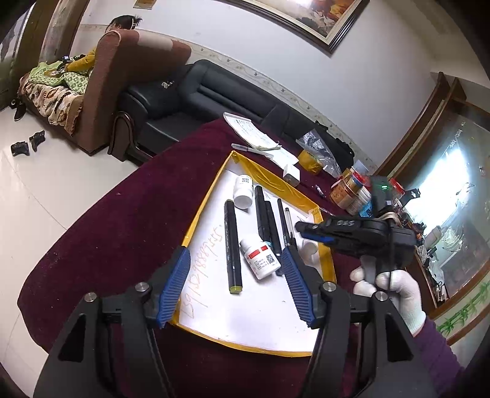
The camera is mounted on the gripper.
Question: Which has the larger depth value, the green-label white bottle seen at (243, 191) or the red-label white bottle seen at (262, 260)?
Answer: the green-label white bottle

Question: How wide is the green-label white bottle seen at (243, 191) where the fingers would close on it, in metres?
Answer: 0.032 m

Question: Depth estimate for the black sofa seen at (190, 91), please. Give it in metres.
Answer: 1.333 m

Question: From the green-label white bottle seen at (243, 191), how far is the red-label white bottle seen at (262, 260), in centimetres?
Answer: 12.2 cm

